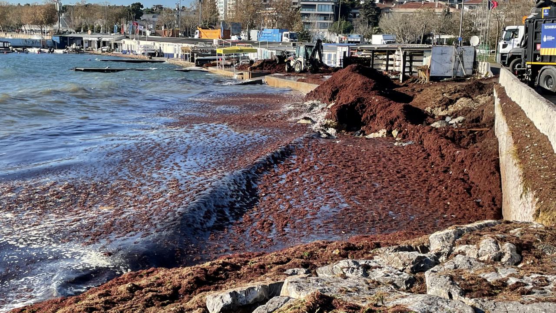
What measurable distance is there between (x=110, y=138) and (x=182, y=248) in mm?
11731

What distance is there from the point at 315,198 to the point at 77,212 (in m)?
5.04

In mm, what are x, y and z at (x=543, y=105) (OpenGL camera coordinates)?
(5223, 995, -10414)

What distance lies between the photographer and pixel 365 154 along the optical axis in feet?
53.0

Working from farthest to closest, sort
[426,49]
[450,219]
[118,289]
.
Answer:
1. [426,49]
2. [450,219]
3. [118,289]

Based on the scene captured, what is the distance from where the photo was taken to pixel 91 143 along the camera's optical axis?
18.5m

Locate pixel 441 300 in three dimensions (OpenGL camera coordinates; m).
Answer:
(1.48, -1.30, -4.80)

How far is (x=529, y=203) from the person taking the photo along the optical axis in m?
8.27

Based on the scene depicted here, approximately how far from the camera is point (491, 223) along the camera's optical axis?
790 centimetres

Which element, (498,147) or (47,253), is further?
(498,147)

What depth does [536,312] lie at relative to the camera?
14.5ft

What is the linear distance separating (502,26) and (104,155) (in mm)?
47077

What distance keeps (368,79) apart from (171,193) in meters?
15.1

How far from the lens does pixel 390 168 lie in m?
14.5

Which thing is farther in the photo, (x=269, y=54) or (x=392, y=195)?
(x=269, y=54)

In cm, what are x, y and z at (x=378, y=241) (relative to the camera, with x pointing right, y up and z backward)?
(150, -126, -787)

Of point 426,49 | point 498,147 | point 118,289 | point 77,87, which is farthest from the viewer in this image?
point 77,87

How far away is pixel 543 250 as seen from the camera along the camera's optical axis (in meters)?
6.16

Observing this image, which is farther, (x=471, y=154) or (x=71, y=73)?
(x=71, y=73)

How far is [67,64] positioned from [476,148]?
2959 inches

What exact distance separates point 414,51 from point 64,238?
89.0ft

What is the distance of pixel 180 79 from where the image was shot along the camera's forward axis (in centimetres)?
5069

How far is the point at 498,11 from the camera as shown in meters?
56.5
